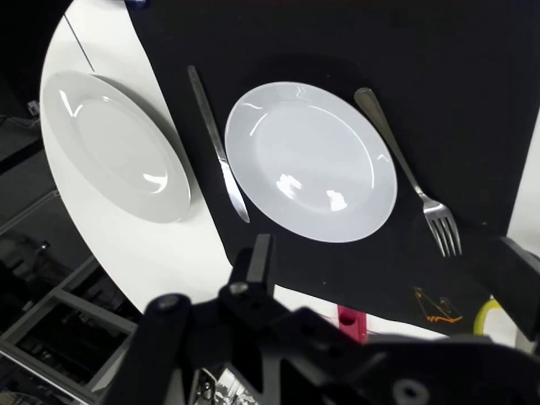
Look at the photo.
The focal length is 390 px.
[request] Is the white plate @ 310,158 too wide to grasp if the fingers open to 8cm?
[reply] yes
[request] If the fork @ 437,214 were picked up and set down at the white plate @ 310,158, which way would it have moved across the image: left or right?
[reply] left
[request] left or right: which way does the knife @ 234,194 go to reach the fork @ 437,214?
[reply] right
